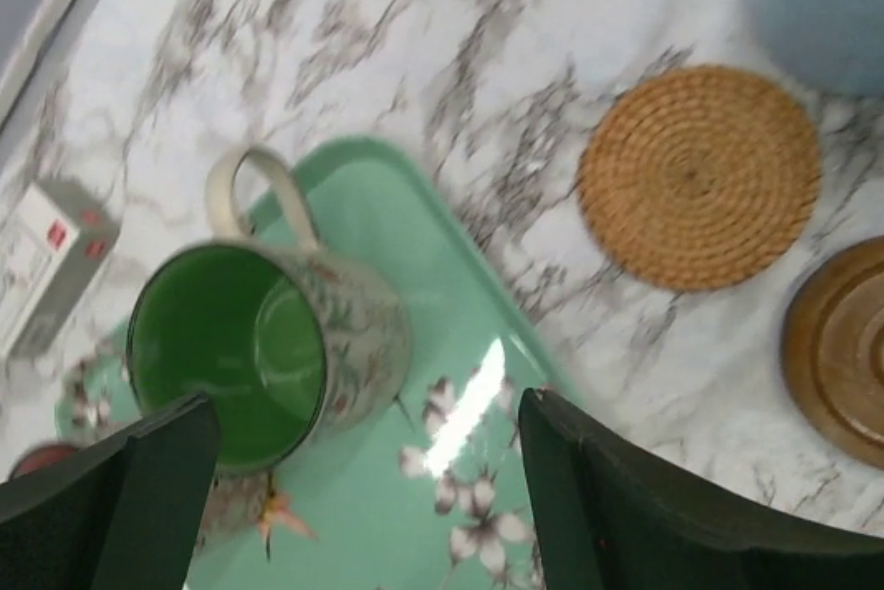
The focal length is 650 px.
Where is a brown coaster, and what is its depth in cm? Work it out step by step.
Location: (699, 174)
Edges: (625, 268), (776, 86)
Span in the image = sqrt((776 - 625)^2 + (268 - 86)^2) = 236 px
Real span: about 10.6 cm
Distance from the camera = focal length * real span / span in the image = 650 * 10.6 / 236 = 29.2 cm
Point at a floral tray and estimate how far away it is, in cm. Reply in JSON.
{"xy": [356, 562], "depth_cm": 38.3}
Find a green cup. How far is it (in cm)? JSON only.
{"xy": [290, 335], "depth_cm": 37.8}
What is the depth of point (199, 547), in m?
0.34
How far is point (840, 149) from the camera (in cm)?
29.5
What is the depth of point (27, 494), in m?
0.09
